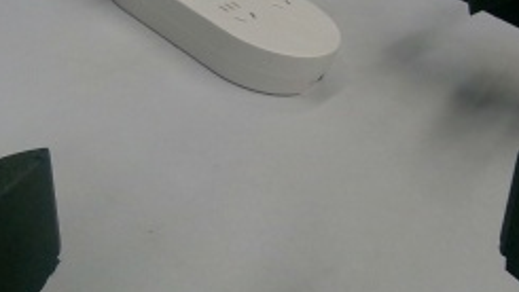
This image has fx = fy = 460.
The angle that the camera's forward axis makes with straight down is 50 degrees.
